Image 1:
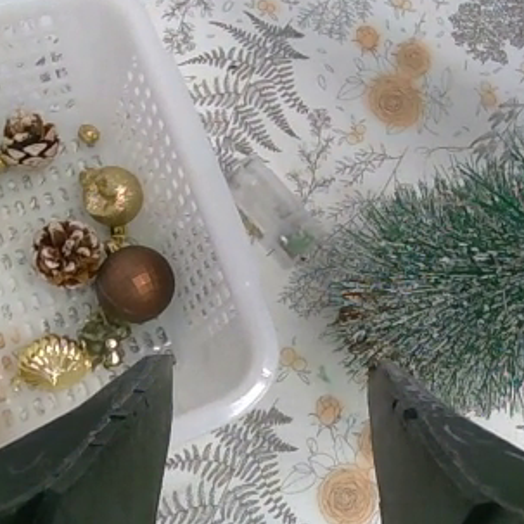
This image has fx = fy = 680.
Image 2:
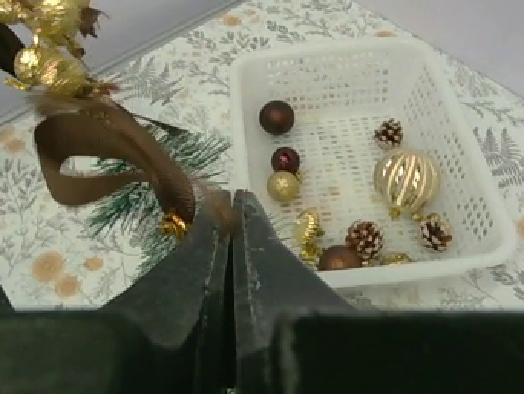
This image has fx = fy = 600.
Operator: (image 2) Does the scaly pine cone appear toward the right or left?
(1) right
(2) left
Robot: (1) right
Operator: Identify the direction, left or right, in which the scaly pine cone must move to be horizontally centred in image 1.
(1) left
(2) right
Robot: (2) right
